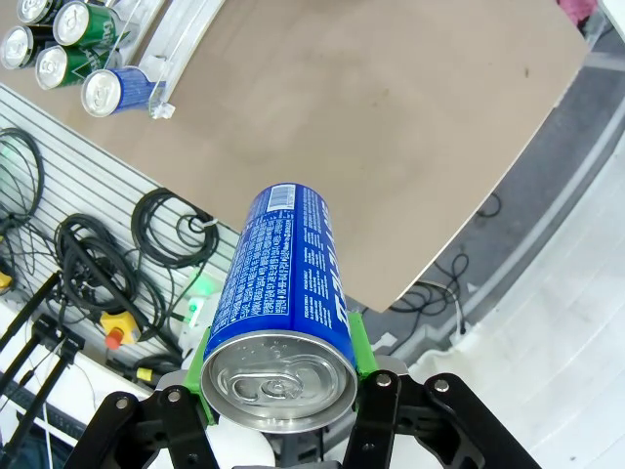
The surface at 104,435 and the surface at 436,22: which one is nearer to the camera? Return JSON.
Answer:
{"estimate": "surface at 104,435"}
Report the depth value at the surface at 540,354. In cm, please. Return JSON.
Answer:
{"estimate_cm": 122.3}
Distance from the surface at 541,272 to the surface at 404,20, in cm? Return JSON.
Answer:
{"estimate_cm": 151.0}
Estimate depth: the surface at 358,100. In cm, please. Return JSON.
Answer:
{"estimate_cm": 44.9}
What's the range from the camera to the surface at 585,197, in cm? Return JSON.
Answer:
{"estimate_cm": 138.6}
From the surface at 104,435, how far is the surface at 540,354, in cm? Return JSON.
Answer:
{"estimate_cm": 157.8}
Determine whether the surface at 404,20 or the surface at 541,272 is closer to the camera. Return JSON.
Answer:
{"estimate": "surface at 404,20"}
